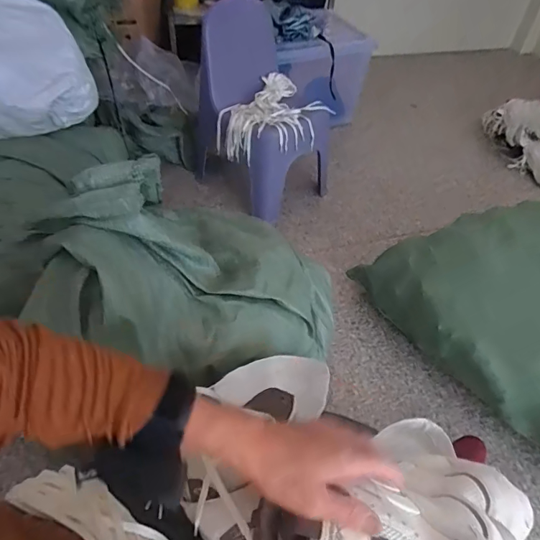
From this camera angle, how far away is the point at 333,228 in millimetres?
1456

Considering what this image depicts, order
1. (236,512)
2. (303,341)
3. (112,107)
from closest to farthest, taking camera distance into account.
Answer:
1. (236,512)
2. (303,341)
3. (112,107)

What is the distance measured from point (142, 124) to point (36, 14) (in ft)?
1.845

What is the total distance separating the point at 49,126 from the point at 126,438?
0.961 meters

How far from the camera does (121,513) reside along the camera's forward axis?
1.414 feet

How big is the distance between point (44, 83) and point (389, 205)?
1.092 m

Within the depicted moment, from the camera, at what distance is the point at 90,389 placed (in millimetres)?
333

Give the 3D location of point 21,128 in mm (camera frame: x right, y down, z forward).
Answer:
(-604, -344, 1026)

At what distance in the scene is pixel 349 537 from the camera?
34.0 centimetres

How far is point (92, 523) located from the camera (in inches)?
16.09

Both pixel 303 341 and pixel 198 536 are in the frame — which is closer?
pixel 198 536

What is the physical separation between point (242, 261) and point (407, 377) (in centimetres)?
59.9

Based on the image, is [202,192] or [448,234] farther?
[202,192]

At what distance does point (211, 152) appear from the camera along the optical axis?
1.509m

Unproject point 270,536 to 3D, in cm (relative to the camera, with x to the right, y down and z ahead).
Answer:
(0.0, 22.5, 35.7)

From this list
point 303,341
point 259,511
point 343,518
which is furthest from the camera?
point 303,341

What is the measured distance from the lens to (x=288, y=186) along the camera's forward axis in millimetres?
1668

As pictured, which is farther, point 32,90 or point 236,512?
point 32,90

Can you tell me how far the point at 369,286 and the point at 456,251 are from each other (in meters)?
0.244

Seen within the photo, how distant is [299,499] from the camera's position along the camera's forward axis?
1.087 ft

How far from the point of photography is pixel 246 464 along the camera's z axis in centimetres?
34.1

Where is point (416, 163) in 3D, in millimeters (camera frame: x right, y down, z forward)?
(582, -424, 1681)

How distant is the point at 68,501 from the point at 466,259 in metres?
0.910
